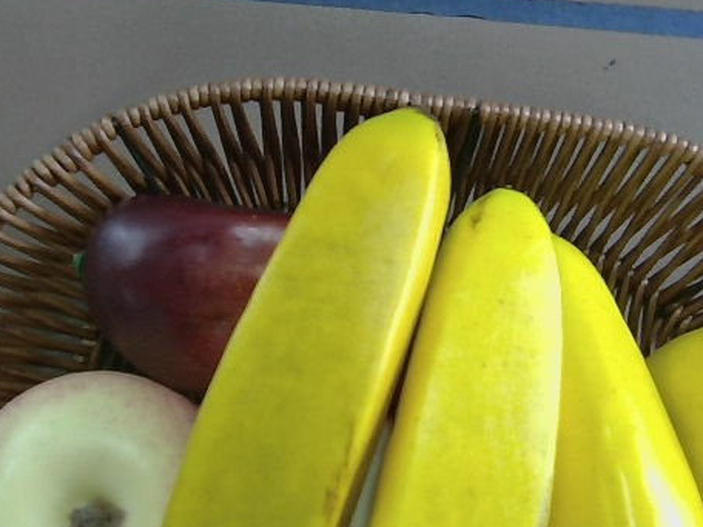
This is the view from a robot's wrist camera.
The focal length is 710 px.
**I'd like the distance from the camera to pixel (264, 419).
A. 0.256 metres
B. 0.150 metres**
B.

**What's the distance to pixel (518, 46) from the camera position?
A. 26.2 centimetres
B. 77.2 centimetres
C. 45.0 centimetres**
A.

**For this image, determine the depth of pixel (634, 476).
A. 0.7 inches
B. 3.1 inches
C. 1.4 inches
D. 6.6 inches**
D.

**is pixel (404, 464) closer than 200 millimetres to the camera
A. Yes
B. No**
A.

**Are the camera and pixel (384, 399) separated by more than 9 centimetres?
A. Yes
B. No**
A.

